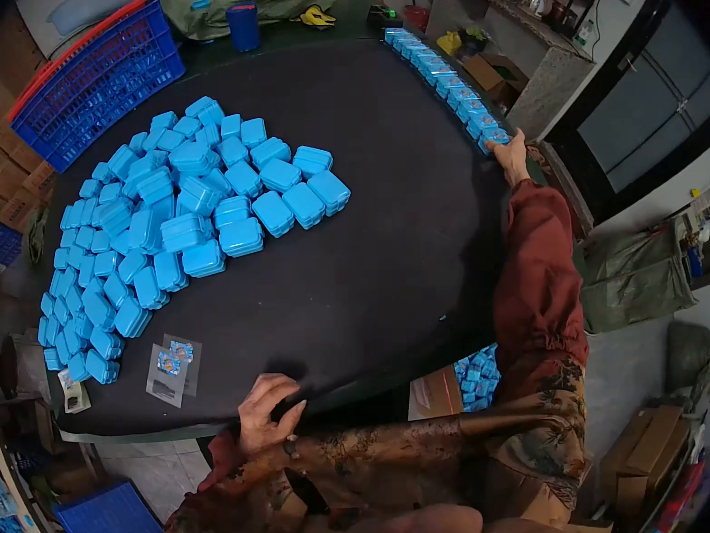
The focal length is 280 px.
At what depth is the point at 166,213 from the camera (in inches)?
13.86

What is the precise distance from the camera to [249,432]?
26.4cm

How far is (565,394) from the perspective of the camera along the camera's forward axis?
161 millimetres

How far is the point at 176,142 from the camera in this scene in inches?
15.80

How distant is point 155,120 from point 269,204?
1.251ft

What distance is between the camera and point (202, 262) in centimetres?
34.5

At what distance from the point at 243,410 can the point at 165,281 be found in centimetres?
21.0

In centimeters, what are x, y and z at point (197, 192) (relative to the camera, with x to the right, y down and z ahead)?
(-21.6, -10.4, 33.0)

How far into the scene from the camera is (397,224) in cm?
44.6

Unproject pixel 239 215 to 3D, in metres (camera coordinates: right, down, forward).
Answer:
(-0.167, -0.074, 0.373)

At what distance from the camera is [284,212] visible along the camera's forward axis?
371mm

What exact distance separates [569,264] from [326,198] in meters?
0.34

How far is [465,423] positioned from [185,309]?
1.285 ft

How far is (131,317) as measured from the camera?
30.7 centimetres

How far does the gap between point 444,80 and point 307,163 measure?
1.256ft

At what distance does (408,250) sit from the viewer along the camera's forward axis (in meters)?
0.42

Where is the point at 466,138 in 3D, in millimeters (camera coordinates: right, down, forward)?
(235, -271, 509)

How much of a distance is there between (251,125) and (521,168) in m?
0.46
